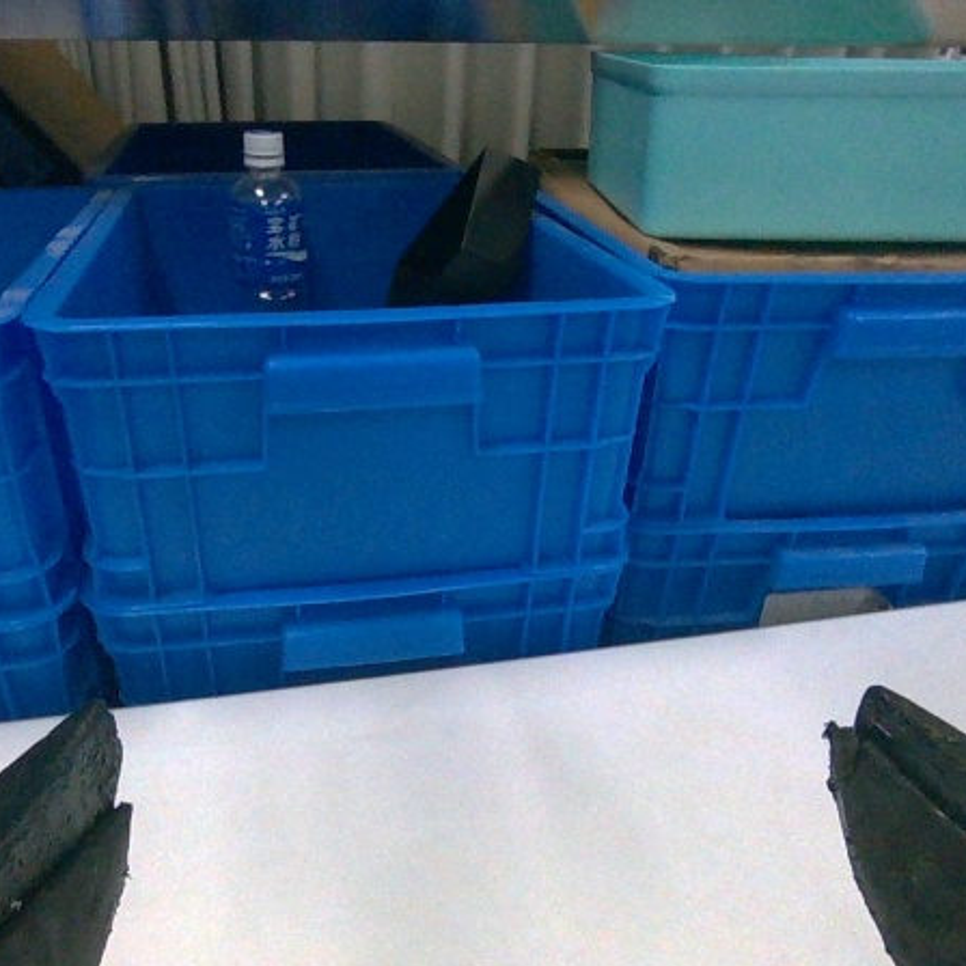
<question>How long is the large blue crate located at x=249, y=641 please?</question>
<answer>About 11.3 inches.</answer>
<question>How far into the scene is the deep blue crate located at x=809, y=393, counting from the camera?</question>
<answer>Looks like 20.0 inches.</answer>
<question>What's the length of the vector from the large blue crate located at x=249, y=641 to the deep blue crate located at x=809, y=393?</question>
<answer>approx 13.9 inches</answer>
